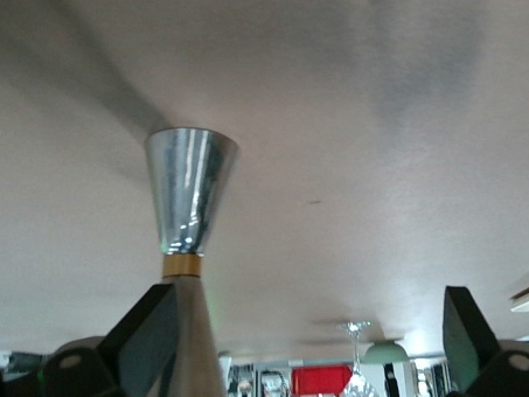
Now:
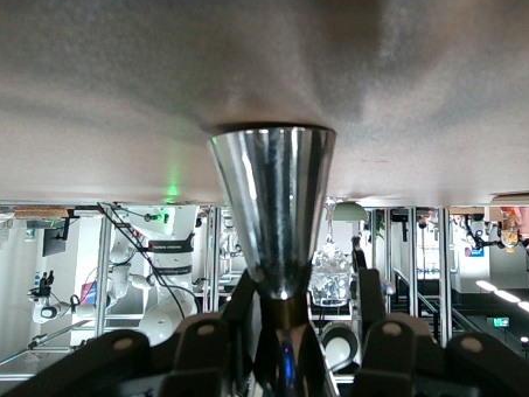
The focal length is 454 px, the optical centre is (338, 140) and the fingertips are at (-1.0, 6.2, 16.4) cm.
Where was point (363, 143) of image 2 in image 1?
[289, 168]
